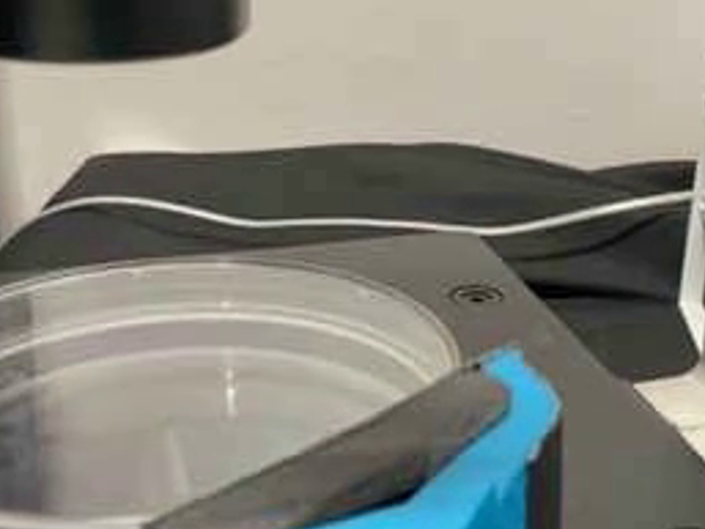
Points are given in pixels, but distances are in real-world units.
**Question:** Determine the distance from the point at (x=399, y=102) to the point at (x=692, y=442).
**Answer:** 24.3 in

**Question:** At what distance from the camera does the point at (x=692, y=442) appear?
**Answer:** 9.1 in

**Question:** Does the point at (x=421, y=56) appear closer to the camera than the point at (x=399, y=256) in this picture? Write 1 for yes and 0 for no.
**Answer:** 0

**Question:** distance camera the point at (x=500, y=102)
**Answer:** 32.7 in

